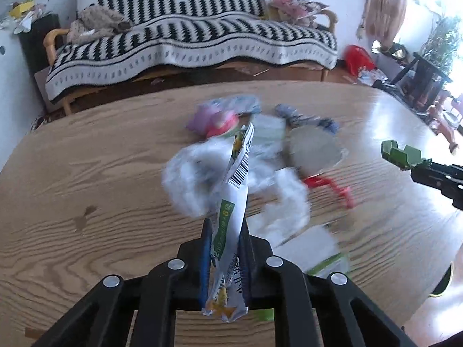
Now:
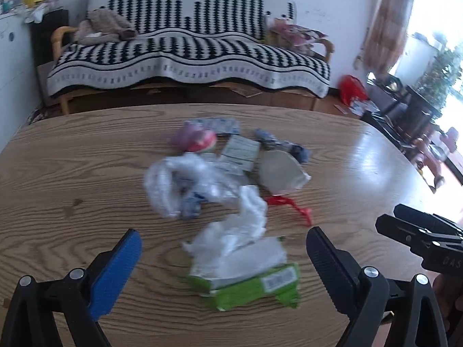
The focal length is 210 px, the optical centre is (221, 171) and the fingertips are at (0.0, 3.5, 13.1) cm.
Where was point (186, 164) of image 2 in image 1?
[212, 151]
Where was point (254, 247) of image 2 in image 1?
[301, 240]
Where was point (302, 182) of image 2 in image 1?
[340, 158]
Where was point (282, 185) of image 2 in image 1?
[321, 164]
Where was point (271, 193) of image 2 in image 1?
[305, 175]
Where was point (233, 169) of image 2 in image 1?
[265, 152]
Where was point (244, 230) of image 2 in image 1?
[288, 221]
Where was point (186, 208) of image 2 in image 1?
[215, 203]
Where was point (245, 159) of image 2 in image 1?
[274, 138]
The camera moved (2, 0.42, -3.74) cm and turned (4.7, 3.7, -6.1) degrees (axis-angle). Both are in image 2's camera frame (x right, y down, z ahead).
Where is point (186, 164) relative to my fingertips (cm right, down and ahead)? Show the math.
Same point in image 1: (212, 151)
Lens distortion: small
Corrected for the turn = (212, 151) rotated by (-4.7, -3.7, 6.1) degrees = (200, 167)
Shift in x = 200 - 186 = 14 px
Pixels from centre = 200 - 221 = -21 px
Depth = (focal length * move right - pixels from centre * move ahead) / shift = (210 * 2 - (-21) * (-3.74)) / 14 = (420 - 78.54) / 14 = 341.46 / 14 = 24.4 cm
Right of the camera = (x - centre x) * depth / focal length = (186 - 221) * 24.4 / 210 = -4.1 cm
Down from the camera = (y - centre y) * depth / focal length = (164 - 171) * 24.4 / 210 = -0.8 cm
From the fingertips = (right, down, depth) - fingertips = (-4.1, -0.8, 24.4) - (0.0, 3.5, 13.1) = (-4.1, -4.3, 11.3) cm
Is that point where the fingertips would close? no
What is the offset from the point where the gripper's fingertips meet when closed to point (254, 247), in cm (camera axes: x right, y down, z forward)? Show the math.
Same point in image 1: (301, 240)
Lens distortion: too large to triangulate
Depth by eye ~ 22.2 cm
Right of the camera ~ 3.7 cm
Down from the camera ~ 8.4 cm
From the fingertips = (right, down, depth) - fingertips = (3.7, 8.4, 22.2) - (0.0, 3.5, 13.1) = (3.7, 4.9, 9.1) cm
Is that point where the fingertips would close? no
